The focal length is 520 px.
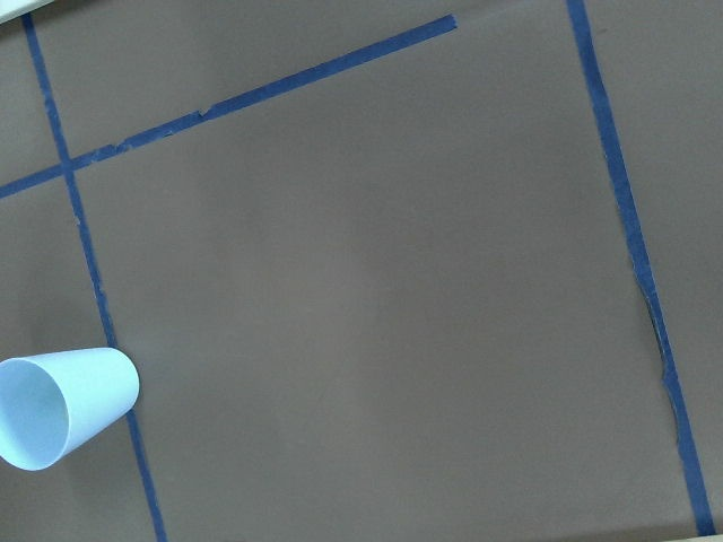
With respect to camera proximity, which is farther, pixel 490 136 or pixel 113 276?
pixel 113 276

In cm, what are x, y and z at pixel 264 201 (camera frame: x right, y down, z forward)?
(-7.2, -5.0, 38.3)

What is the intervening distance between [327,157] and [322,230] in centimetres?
5.2

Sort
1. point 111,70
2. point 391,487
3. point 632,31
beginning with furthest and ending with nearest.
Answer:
point 111,70
point 391,487
point 632,31

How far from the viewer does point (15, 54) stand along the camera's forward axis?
42.9 cm

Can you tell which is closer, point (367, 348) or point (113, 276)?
point (367, 348)

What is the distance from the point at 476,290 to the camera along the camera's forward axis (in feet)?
1.146

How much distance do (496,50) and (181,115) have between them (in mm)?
232

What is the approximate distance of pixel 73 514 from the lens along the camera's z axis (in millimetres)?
446

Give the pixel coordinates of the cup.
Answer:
(62, 408)

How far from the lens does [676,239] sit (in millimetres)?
317

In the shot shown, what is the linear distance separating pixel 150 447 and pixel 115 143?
244 mm

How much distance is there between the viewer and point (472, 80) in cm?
34.1

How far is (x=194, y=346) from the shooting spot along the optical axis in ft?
1.331

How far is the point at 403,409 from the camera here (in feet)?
1.205

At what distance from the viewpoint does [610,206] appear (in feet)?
1.067

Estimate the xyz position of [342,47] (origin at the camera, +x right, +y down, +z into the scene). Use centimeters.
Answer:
(-1.4, -15.3, 36.1)

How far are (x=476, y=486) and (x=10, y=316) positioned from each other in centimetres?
40.6
